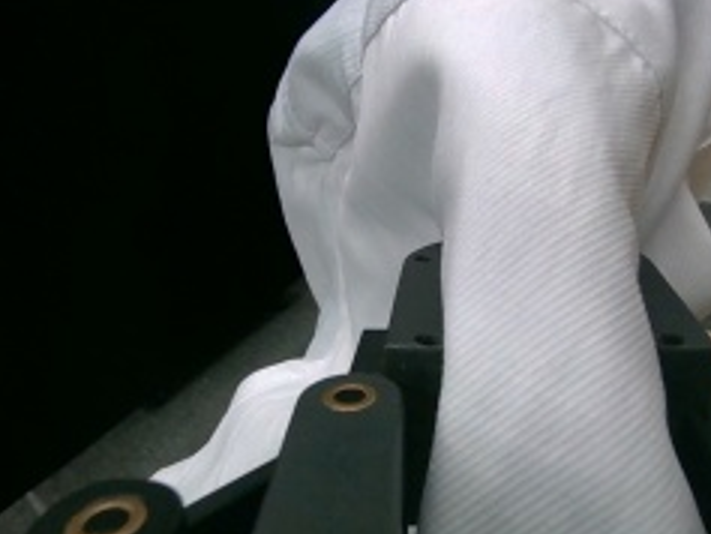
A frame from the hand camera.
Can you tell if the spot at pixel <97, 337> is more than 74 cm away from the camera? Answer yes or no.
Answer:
yes
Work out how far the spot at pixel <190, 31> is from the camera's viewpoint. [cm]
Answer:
117.3 cm
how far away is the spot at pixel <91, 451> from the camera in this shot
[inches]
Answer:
60.9 in
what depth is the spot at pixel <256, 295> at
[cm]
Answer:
149.0 cm
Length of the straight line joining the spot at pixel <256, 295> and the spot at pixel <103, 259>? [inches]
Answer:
14.3 in
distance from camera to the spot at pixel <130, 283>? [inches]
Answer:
49.8 in
